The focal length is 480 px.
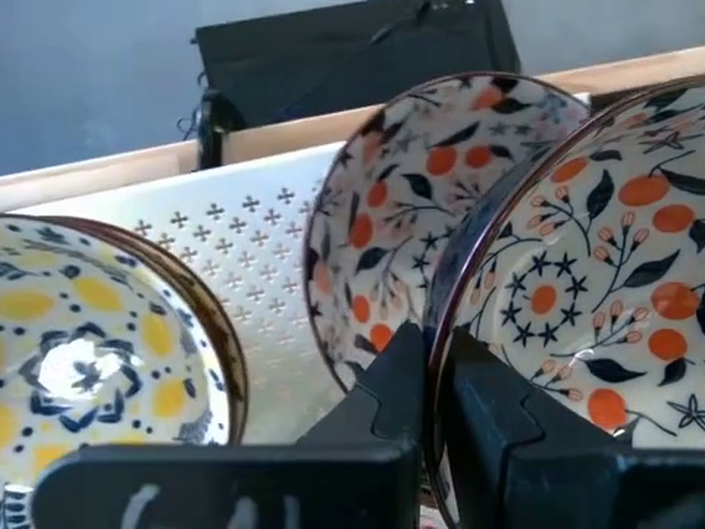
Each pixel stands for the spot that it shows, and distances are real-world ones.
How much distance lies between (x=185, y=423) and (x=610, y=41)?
1406 mm

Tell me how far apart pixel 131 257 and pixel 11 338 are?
7.7 cm

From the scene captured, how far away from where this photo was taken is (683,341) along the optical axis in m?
0.14

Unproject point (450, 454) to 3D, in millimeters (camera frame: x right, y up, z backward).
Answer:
(18, -35, -86)

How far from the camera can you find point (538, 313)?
14.2 centimetres

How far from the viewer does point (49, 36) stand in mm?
1100

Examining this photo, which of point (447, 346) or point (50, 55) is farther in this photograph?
point (50, 55)

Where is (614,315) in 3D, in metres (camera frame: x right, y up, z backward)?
(0.084, -0.016, -0.145)

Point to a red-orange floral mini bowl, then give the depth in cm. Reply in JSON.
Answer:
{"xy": [655, 279], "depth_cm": 14.2}

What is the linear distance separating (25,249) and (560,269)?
0.16 meters

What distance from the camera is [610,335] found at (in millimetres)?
146

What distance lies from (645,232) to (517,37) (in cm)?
123.1

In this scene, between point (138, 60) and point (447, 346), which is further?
point (138, 60)

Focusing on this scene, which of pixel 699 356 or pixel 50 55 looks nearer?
pixel 699 356

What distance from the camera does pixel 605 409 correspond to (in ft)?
0.47

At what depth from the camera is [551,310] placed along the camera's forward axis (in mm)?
143

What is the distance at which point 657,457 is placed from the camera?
0.03 meters

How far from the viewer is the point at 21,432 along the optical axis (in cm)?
18.4
